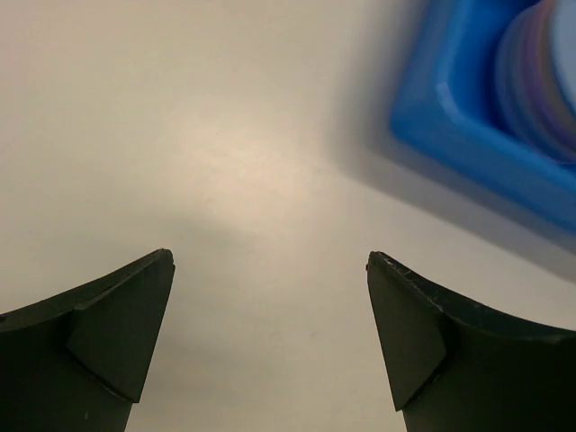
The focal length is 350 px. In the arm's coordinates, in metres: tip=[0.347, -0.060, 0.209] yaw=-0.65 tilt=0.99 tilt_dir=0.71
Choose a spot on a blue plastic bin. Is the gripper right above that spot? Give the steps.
Blue plastic bin: pixel (445, 116)
Going straight down, the gripper lands at: (215, 251)
Offset right in the picture: about 0.157 m
Offset up in the picture: about 0.104 m
Picture right, in the arm's axes = (cos(yaw), sin(yaw)) = (cos(-0.65), sin(-0.65)) = (0.796, -0.605)
Picture up, in the arm's axes = (-sin(yaw), cos(yaw)) = (0.605, 0.796)
Move = offset right * picture right + offset up * picture up = 0.157 * (0.796, -0.605) + 0.104 * (0.605, 0.796) = (0.188, -0.012) m
New position = tip + move = (0.347, -0.060) + (0.188, -0.012) = (0.535, -0.072) m
Distance to move = sqrt(0.188^2 + (-0.012)^2) = 0.188 m
Lined up (within 0.02 m)? 0.188 >= 0.02, so no
